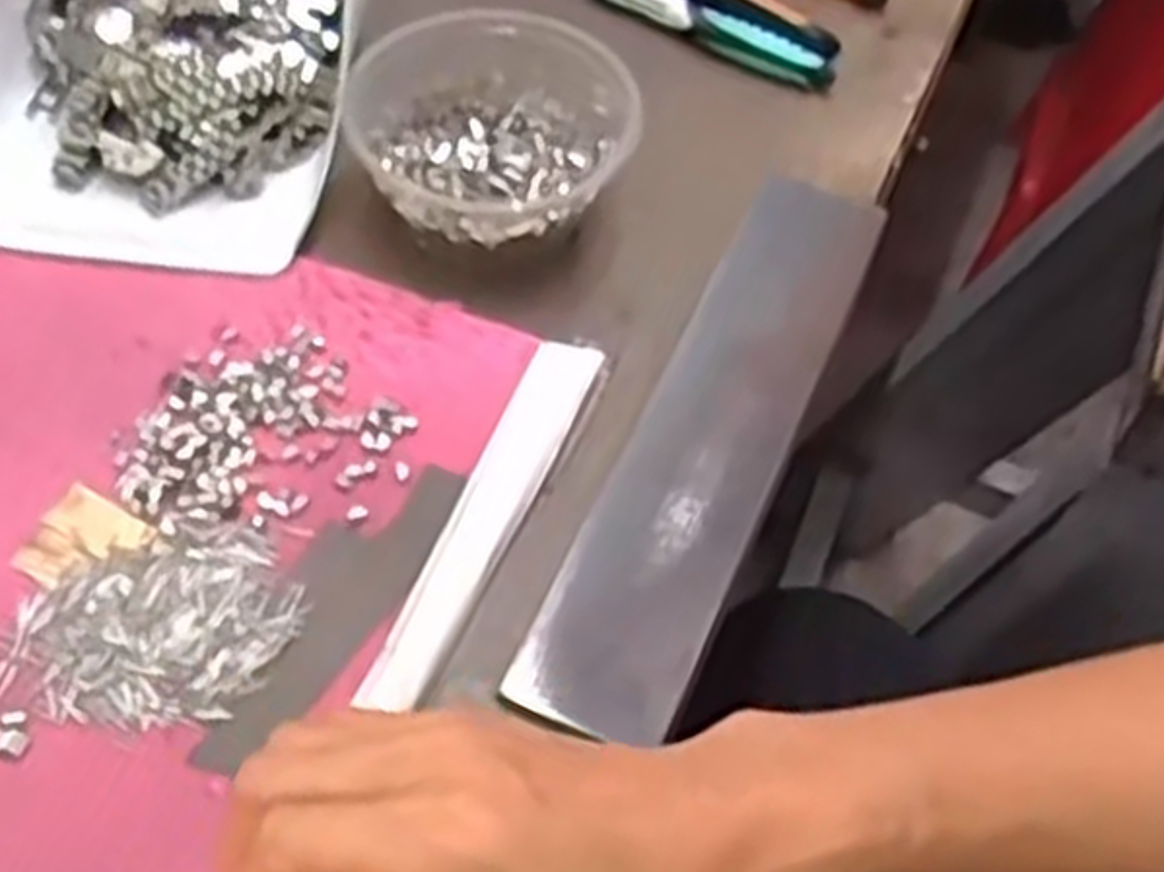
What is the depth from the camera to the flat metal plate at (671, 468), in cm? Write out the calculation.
Edge pixels: (840, 195), (570, 734)
True size across the line of sight ≈ 20.4 cm
Apparent size = √((840 − 570)² + (734 − 195)²) = 603 px
Focal length ≈ 1450 px
Distance = focal length × true size / apparent size = 1450 × 20.4 / 603 = 49.1 cm
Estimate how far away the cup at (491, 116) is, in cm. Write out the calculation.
Edge pixels: (341, 129), (642, 129)
True size across the line of sight ≈ 11.4 cm
Apparent size = 642 − 341 = 301 px
Distance = focal length × true size / apparent size = 1450 × 11.4 / 301 = 54.9 cm
